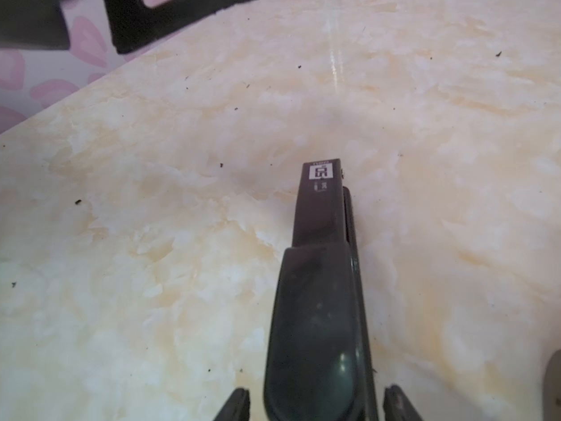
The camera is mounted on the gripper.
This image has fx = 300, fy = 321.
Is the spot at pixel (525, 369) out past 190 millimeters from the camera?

Nope

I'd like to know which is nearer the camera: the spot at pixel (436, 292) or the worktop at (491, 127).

spot at pixel (436, 292)

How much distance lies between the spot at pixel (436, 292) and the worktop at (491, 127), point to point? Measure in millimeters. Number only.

136

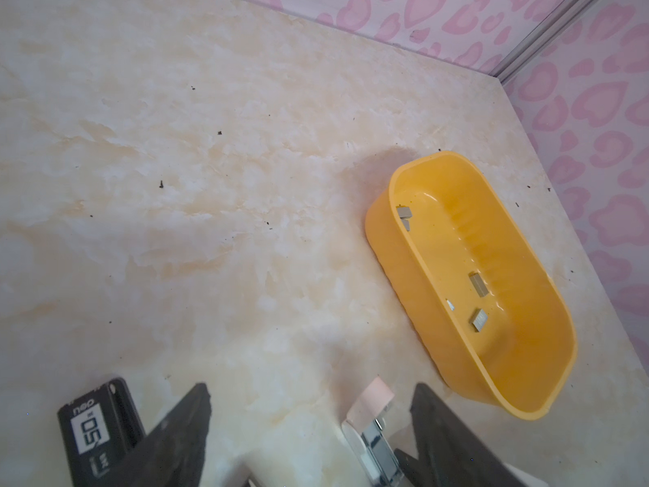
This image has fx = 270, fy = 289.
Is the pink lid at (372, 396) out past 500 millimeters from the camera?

Nope

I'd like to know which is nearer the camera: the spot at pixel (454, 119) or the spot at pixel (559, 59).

spot at pixel (454, 119)

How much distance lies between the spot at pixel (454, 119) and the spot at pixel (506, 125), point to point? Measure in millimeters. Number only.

157

